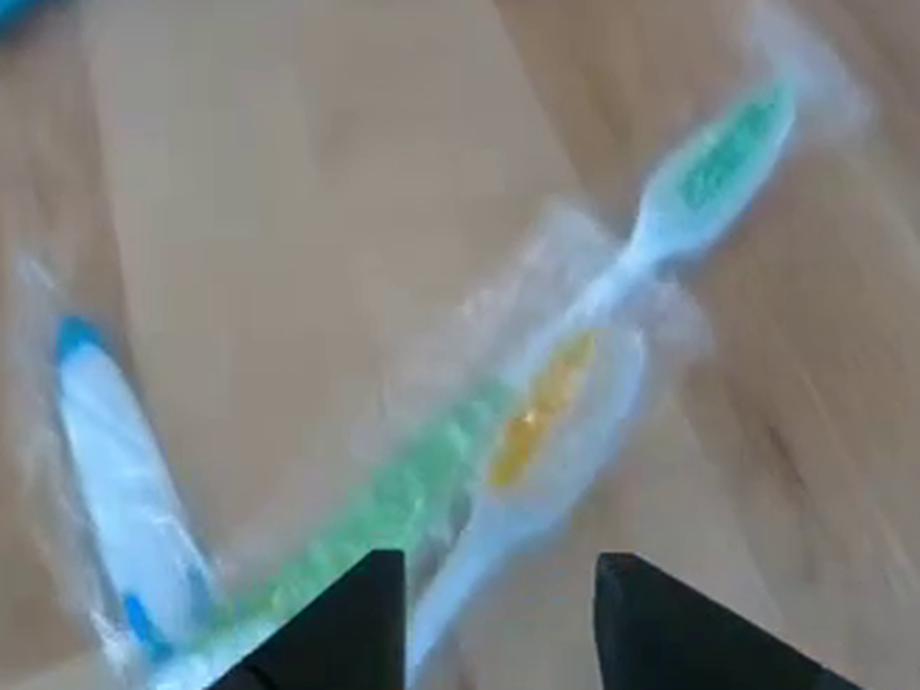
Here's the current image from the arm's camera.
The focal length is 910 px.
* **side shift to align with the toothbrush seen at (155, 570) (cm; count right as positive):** -5.2
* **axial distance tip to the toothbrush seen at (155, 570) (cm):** 3.3
